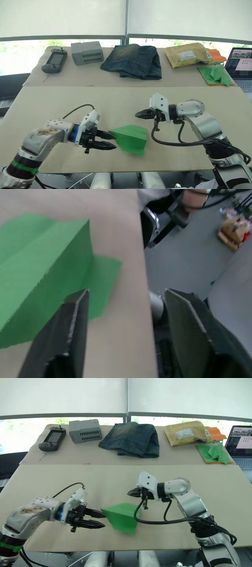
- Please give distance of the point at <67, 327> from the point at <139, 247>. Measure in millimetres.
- The distance is about 226 mm.
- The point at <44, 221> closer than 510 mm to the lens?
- yes
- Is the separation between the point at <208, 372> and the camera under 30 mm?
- no
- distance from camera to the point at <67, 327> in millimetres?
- It's about 64 mm away.
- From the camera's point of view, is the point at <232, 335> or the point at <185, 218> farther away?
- The point at <185, 218> is more distant.
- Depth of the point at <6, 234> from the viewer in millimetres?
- The point at <6, 234> sits about 174 mm away.
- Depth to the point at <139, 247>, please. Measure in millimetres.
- I'd estimate 278 mm.
